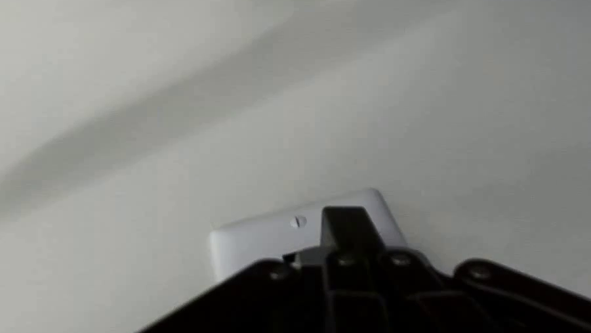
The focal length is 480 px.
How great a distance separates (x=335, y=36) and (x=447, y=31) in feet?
0.197

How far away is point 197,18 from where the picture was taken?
1.066ft

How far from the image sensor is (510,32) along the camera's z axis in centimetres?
26.5

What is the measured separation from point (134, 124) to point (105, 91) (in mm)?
43

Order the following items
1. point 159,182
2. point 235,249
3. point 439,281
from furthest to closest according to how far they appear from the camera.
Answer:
point 159,182, point 235,249, point 439,281

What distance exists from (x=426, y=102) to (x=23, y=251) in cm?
19.8

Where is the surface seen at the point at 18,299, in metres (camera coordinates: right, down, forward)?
(-0.115, 0.055, 0.189)

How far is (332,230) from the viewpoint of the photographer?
0.499ft

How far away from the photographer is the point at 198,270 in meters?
0.190

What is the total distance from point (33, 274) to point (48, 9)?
253 mm

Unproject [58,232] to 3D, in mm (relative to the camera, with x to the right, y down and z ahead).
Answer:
(-107, 30, 209)

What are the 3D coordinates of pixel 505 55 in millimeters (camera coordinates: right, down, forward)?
(104, -55, 253)

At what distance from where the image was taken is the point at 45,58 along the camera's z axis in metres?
0.317

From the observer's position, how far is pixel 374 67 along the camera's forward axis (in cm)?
25.9

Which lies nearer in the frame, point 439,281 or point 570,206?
point 439,281

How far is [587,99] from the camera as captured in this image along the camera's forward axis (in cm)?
23.0

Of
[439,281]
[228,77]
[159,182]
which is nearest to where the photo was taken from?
[439,281]

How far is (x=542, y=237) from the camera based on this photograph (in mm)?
190

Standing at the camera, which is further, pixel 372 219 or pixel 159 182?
pixel 159 182

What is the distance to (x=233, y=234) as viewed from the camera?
0.190 meters

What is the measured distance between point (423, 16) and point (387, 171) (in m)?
0.118

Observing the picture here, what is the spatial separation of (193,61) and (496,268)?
21.7 cm

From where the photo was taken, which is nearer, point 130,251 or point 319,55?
point 130,251
